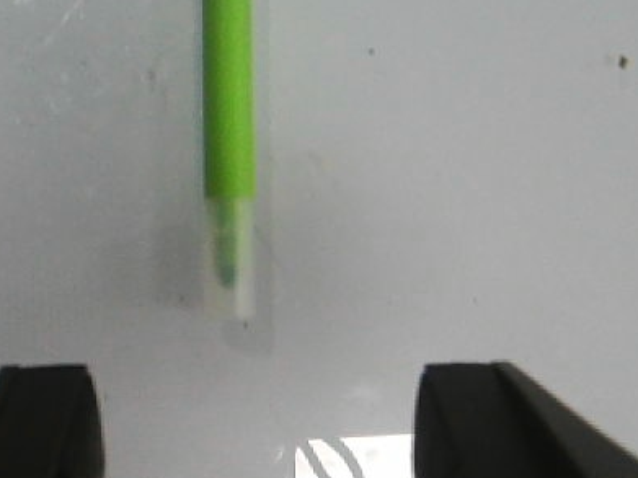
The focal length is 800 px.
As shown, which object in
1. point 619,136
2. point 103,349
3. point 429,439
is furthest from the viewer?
point 619,136

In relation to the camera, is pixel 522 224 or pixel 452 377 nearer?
pixel 452 377

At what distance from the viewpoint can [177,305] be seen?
247 millimetres

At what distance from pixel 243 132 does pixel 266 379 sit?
0.251ft

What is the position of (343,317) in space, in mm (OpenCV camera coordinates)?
(7, 24, 253)

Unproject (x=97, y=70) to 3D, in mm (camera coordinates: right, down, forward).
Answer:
(-71, -54, 249)

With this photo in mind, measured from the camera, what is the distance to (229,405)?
247mm

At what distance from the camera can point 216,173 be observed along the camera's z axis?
0.810ft

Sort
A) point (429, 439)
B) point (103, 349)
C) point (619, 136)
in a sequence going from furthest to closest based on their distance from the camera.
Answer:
point (619, 136)
point (103, 349)
point (429, 439)

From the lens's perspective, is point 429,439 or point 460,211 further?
point 460,211

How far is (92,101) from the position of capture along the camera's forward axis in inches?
9.79

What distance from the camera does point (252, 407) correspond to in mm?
248

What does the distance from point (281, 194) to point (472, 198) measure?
0.060 metres

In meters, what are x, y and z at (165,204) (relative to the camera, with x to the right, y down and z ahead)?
(-0.048, -0.011, 0.249)

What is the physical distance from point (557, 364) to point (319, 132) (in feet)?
0.335

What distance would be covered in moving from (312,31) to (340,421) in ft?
0.404

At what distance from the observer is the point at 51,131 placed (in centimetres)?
24.7

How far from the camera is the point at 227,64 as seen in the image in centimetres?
24.6

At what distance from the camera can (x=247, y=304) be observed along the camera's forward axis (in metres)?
0.250

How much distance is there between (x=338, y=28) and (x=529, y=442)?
18.6 cm

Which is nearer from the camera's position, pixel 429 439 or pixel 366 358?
pixel 429 439

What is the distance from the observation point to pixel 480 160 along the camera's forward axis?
261 millimetres

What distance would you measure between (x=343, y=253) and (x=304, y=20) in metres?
0.076
